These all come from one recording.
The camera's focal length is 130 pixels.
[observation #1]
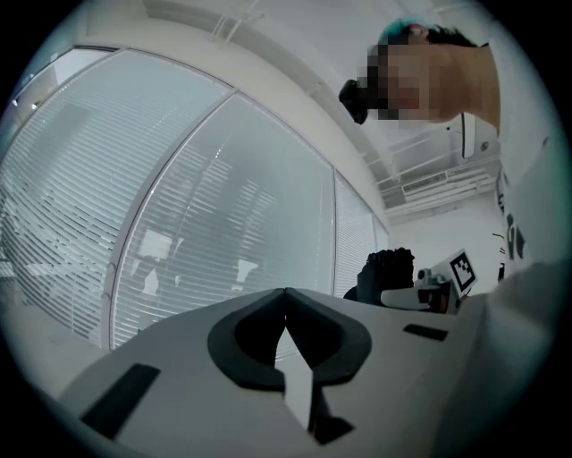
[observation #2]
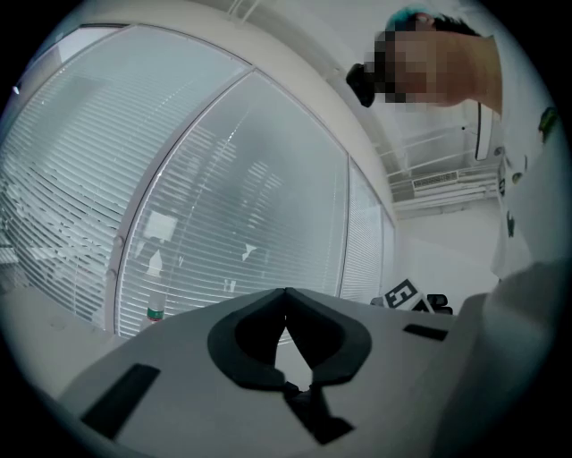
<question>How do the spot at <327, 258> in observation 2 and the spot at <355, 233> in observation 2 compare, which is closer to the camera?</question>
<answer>spot at <327, 258> in observation 2</answer>
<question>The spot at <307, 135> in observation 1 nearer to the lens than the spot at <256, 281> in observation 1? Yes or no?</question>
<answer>No</answer>
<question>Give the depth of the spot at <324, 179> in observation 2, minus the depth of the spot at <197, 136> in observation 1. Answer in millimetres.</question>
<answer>377</answer>
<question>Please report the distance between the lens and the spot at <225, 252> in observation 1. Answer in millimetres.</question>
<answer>511</answer>
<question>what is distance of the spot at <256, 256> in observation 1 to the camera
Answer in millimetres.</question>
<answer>592</answer>
